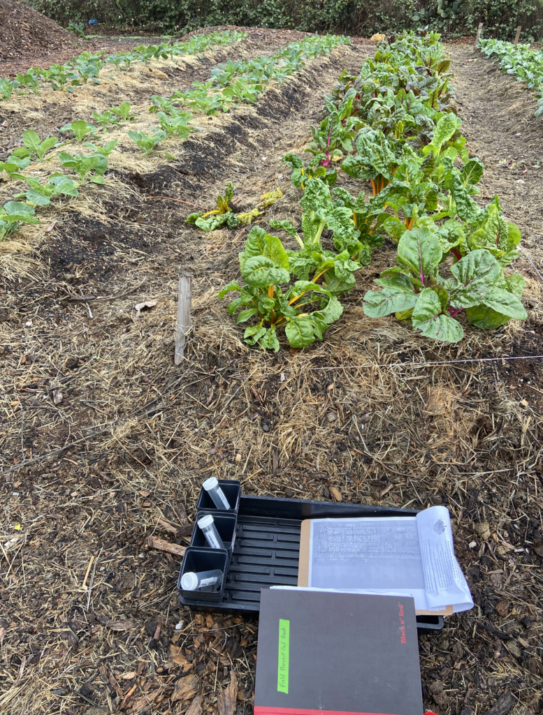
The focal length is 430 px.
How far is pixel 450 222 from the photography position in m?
2.35

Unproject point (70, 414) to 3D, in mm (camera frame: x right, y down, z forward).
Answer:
(-1068, 302, 2291)

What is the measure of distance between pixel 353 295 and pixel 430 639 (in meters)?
1.80

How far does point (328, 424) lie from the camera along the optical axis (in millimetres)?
2121

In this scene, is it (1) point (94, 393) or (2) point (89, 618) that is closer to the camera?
(2) point (89, 618)

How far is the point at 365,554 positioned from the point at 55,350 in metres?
2.08

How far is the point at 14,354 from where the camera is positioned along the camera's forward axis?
8.42ft

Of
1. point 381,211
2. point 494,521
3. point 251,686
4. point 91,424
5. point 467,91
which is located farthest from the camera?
point 467,91

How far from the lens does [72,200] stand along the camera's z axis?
373cm

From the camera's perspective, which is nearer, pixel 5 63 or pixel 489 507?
pixel 489 507

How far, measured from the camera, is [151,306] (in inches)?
115

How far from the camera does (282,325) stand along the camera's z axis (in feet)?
8.03

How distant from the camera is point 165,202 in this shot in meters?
4.33

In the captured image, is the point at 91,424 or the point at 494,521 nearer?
the point at 494,521

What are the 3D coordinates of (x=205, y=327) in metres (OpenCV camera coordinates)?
(-0.37, -0.17, 2.46)

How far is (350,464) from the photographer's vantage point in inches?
79.6

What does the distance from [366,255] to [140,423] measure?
1673mm

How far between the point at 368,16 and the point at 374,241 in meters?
23.2

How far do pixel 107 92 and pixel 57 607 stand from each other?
8.20m

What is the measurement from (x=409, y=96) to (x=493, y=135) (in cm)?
285

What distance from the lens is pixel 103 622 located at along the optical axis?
160cm

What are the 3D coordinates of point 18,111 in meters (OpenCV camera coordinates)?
(-3.56, -3.46, 6.07)

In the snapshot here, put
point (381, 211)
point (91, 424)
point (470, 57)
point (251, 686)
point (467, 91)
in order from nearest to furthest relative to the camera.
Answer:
point (251, 686), point (91, 424), point (381, 211), point (467, 91), point (470, 57)
